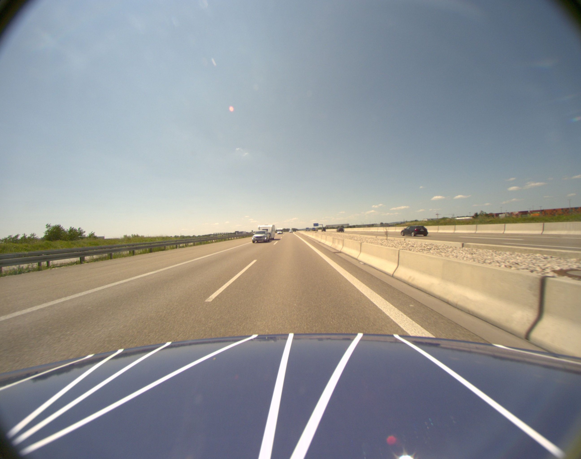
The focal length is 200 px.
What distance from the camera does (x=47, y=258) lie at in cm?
1191

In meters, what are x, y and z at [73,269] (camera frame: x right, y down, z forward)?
(-11.65, 1.98, 10.90)

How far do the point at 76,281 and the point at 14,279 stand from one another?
12.0 feet

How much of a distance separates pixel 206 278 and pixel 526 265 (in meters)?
8.73

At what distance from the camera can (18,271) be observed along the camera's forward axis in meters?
9.45

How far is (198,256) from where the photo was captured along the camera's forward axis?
571 inches

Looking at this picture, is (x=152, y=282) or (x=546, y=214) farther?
(x=546, y=214)

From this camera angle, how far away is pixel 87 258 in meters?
12.4

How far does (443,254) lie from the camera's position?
6293 mm

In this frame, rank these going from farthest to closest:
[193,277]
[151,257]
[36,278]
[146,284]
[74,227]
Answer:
1. [74,227]
2. [151,257]
3. [36,278]
4. [193,277]
5. [146,284]

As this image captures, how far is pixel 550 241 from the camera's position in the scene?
14332 mm

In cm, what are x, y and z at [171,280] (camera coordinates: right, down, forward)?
(-425, 173, 722)

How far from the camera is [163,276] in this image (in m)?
8.08

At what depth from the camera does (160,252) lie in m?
18.7

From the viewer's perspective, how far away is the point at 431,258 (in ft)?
19.0

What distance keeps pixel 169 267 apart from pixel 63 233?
10038 cm

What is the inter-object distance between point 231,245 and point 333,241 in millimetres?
13621

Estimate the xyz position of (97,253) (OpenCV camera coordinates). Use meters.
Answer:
(-12.44, 1.39, 13.04)

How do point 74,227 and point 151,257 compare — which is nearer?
point 151,257

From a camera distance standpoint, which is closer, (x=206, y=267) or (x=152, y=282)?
(x=152, y=282)

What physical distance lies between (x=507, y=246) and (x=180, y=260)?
20064 mm

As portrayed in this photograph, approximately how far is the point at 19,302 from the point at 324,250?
13463mm

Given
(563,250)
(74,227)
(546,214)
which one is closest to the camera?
(563,250)
